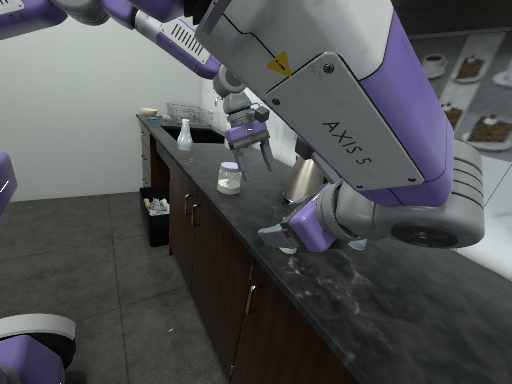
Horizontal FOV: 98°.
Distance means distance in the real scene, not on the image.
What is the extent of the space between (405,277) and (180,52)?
0.709 metres

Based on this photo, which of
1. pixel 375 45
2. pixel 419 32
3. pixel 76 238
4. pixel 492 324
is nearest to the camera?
pixel 375 45

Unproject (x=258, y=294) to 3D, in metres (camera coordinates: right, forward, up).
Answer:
(0.007, 0.611, -0.280)

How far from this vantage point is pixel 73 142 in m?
1.861

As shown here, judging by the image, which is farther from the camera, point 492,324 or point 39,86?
point 39,86

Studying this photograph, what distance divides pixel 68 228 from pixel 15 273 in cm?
44.1

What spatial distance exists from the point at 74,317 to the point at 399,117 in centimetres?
149.1

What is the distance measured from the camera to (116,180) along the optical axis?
7.082 feet

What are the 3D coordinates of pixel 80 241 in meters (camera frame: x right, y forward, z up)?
(-1.203, 1.533, -0.339)

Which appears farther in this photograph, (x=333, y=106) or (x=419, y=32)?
(x=419, y=32)

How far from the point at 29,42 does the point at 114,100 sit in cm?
55.8

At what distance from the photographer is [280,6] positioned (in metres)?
0.076

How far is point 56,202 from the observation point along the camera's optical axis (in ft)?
6.231

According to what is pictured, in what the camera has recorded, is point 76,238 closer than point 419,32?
No

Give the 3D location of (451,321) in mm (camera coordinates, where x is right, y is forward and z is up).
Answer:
(385, 440, -255)

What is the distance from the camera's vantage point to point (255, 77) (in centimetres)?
10.5

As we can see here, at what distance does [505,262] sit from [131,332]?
142.2 centimetres

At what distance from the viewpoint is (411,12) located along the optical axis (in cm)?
58.4

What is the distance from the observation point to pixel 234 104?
495mm

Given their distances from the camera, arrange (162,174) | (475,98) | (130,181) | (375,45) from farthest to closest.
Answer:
(130,181), (162,174), (475,98), (375,45)

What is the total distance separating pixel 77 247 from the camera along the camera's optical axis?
4.852 ft

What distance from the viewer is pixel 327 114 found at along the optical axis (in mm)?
109

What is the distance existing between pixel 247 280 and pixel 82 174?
2063mm
